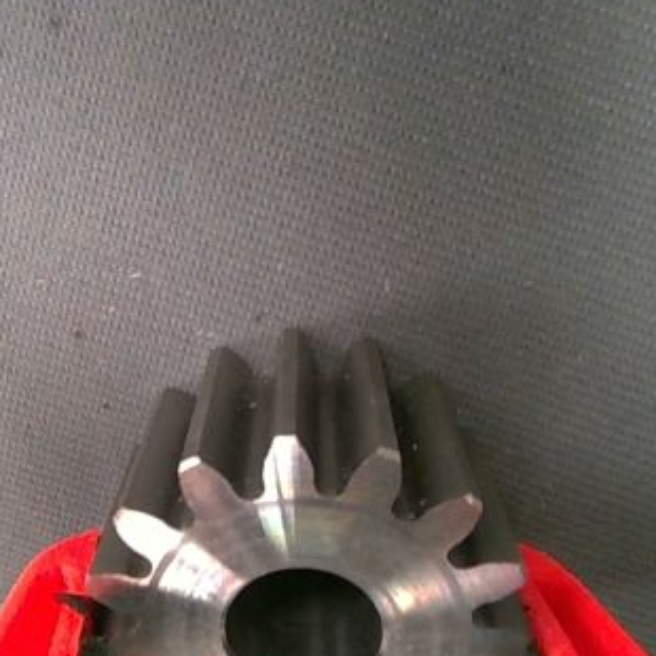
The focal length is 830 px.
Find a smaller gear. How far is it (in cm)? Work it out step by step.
Pixel: (297, 614)
Endpoints: (108, 618), (481, 513)
Span in pixels = √((481 − 108)² + (618 − 513)²) = 387 px
Actual span ≈ 3.6 cm
Depth = focal length × actual span / span in pixels = 830 × 3.6 / 387 = 7.7 cm
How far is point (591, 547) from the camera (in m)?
0.104
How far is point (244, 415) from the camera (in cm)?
8.5
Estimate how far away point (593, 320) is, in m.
0.092
